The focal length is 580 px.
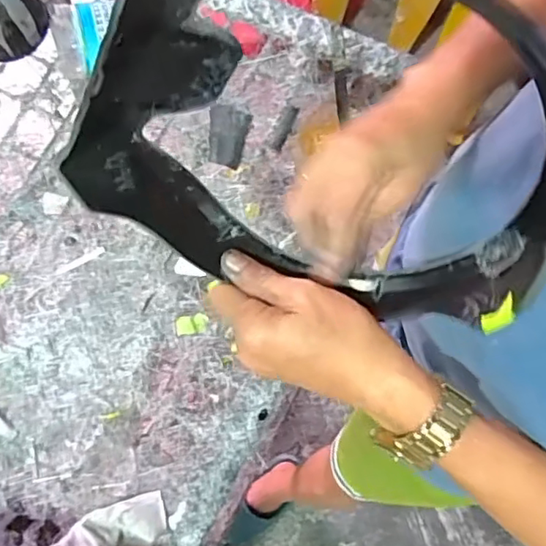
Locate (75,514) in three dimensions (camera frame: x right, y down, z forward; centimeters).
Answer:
(-19.0, 23.0, 55.8)

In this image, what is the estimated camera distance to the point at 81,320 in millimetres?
601

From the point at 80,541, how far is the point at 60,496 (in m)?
0.062

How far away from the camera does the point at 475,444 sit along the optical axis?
0.324m

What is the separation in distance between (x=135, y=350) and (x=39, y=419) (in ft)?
0.379

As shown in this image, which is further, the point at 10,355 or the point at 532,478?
the point at 10,355

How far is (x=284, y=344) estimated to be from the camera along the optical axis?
338mm

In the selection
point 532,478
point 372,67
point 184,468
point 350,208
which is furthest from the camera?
point 372,67

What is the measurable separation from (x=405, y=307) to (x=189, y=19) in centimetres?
21.2

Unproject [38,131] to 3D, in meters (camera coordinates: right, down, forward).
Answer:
(-0.275, -0.166, 0.651)

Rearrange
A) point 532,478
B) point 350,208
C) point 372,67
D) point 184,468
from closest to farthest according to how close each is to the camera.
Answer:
point 532,478 → point 350,208 → point 184,468 → point 372,67

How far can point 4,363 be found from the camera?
588 mm

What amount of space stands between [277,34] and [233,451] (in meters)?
0.460

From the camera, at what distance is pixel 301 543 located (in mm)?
1245

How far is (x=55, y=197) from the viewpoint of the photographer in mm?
634

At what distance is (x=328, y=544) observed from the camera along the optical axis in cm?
124.8

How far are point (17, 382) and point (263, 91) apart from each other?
0.411 meters

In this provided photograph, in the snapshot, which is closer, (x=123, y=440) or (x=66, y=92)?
(x=123, y=440)

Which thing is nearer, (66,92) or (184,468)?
(184,468)

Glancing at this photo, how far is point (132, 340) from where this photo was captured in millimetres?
598

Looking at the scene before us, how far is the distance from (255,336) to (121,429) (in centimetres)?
30.4

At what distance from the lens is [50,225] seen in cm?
62.4

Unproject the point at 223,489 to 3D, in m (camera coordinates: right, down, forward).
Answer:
(-0.048, 0.205, 0.567)
